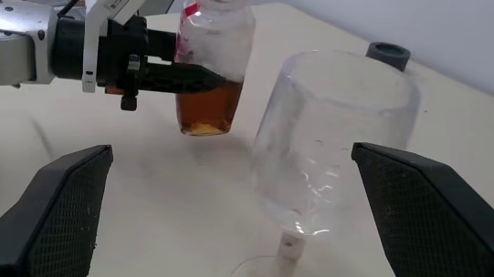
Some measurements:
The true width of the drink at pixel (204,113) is 5.7 cm.
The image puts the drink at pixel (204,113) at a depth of 33.6 cm.
